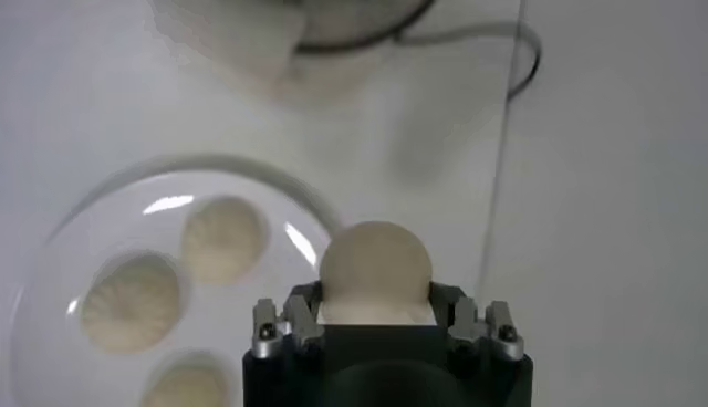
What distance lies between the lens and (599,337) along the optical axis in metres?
0.321

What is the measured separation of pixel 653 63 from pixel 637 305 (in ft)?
0.769

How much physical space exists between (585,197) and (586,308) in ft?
0.349

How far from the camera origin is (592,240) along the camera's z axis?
0.347 meters

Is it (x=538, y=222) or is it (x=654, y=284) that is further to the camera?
(x=538, y=222)

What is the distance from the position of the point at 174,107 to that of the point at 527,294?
1.279ft

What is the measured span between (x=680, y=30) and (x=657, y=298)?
261 mm

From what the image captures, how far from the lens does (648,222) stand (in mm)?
322

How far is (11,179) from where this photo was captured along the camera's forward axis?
33.0 cm

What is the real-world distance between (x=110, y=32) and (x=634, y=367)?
554 millimetres

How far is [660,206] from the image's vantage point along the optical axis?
0.321 metres

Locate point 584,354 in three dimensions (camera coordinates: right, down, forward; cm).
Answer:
(20.4, 13.4, 32.3)

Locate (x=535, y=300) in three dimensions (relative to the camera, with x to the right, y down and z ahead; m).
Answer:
(0.176, 0.094, 0.357)

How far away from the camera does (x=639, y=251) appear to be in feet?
1.051

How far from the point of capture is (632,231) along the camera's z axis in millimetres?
328

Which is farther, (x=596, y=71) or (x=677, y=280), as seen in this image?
(x=596, y=71)

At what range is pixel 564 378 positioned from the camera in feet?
1.069

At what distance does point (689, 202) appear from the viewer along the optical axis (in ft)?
1.022

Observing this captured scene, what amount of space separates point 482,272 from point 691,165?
204 mm

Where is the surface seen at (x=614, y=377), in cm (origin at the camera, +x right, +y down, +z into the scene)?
(22.1, 14.9, 31.0)
